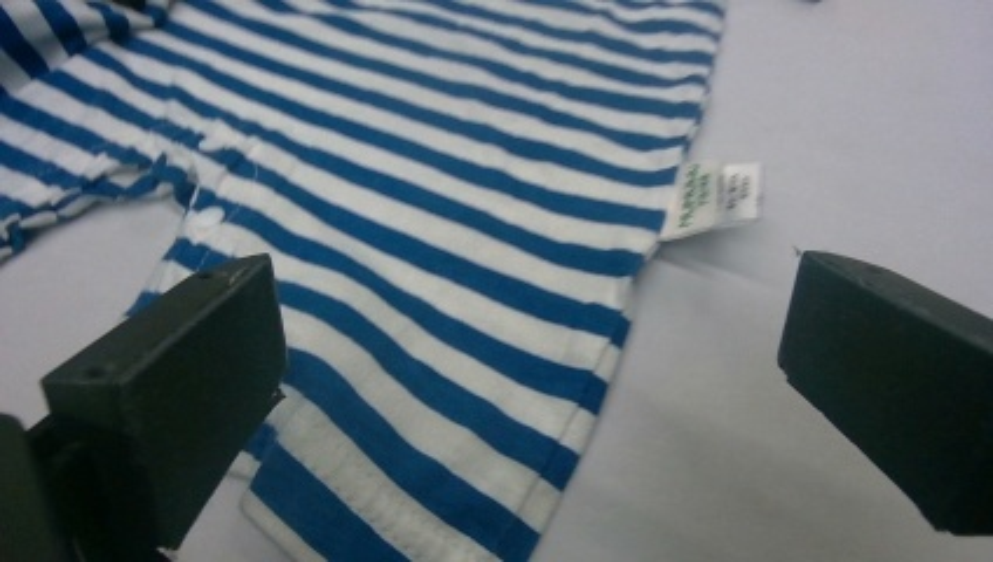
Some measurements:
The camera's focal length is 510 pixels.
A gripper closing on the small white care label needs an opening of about 0.023m.
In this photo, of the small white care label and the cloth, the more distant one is the cloth.
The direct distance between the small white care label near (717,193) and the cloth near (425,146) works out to 0.098m.
